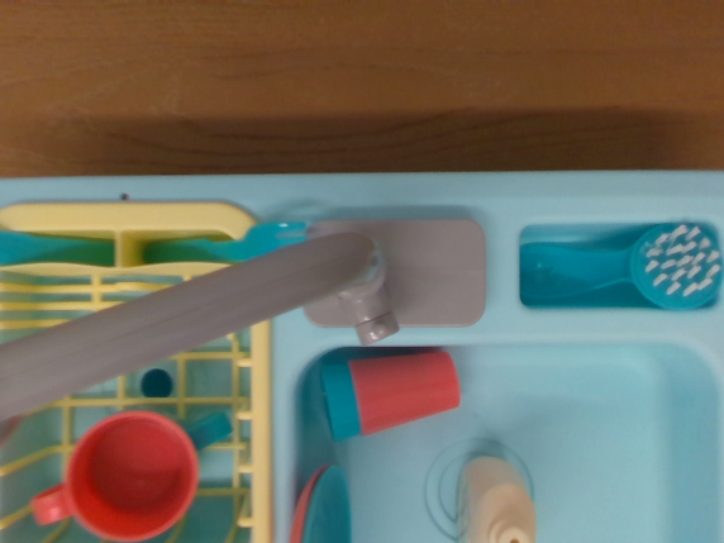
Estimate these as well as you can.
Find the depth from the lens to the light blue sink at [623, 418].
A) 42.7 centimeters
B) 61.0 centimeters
A) 42.7 centimeters
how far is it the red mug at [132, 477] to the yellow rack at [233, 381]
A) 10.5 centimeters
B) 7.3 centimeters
B) 7.3 centimeters
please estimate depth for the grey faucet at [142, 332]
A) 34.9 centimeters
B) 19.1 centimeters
B) 19.1 centimeters
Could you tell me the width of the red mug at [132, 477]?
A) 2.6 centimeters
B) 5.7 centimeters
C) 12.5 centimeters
B) 5.7 centimeters
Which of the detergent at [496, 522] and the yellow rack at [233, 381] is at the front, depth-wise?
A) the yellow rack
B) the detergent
B) the detergent
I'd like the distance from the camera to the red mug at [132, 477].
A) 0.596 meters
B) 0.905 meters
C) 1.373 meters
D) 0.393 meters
D) 0.393 meters
